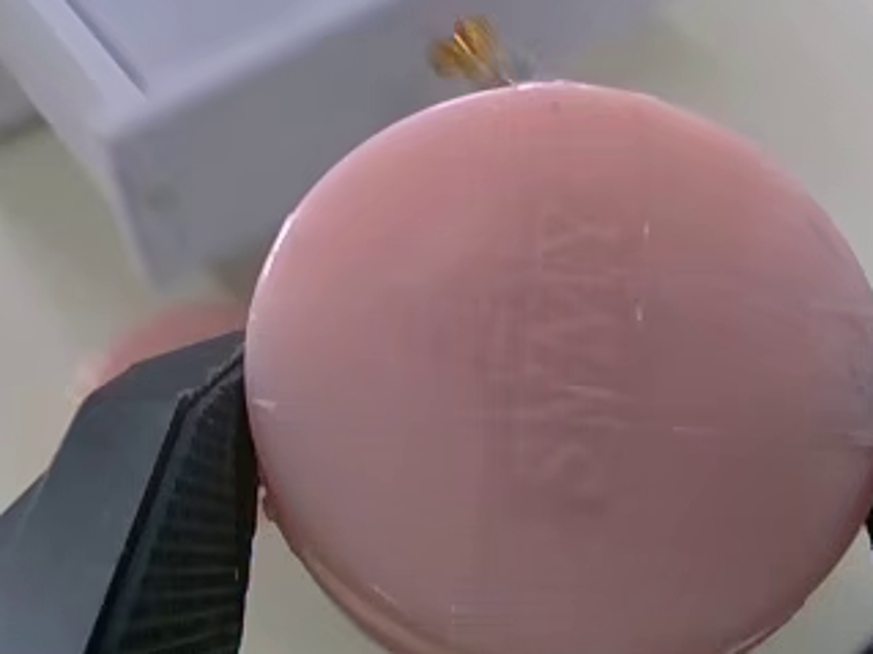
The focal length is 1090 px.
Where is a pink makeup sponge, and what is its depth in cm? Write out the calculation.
Position in the image: (573, 357)
Endpoints: (319, 187), (808, 595)
Size in the image = sqrt((808 - 319)**2 + (595 - 187)**2) = 637 px
Real size ~ 4.9 cm
Distance = focal length * real size / size in the image = 1090 * 4.9 / 637 = 8.4 cm
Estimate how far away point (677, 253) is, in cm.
8.5
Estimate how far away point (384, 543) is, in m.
0.078
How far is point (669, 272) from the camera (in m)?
0.084
